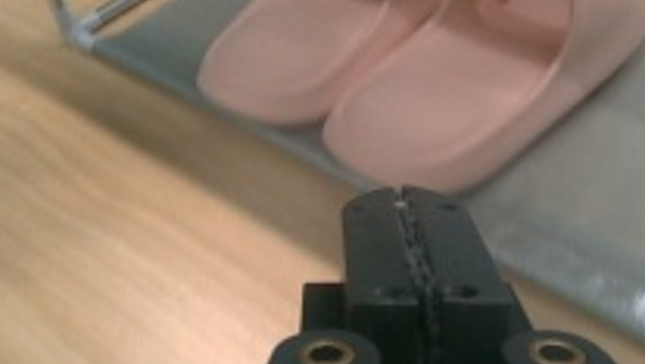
closer: the pink slippers @ (447, 26) or the spot at pixel (213, 17) = The pink slippers @ (447, 26)
the spot at pixel (73, 216) distance from viewpoint = 36 cm
the spot at pixel (225, 306) range from camera = 31 cm
